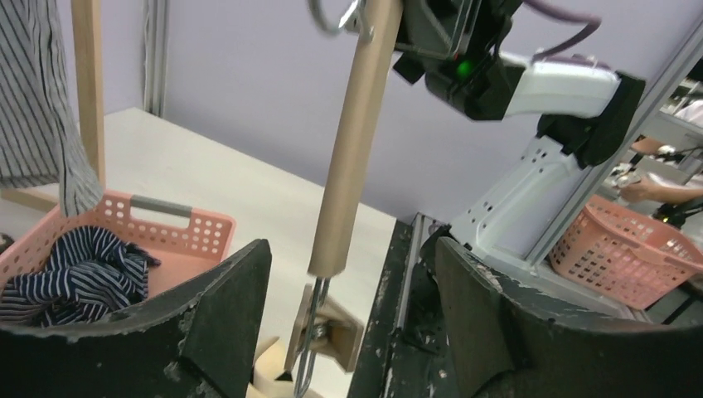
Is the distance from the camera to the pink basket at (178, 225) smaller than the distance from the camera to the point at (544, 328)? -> No.
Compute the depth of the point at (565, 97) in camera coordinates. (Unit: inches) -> Approx. 16.2 in.
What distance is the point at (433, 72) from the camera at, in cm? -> Approx. 34.4 cm.
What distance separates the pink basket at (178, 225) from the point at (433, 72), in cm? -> Approx. 43.6 cm.
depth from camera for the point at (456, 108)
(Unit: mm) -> Approx. 353 mm.
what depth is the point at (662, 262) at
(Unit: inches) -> Approx. 30.1 in.
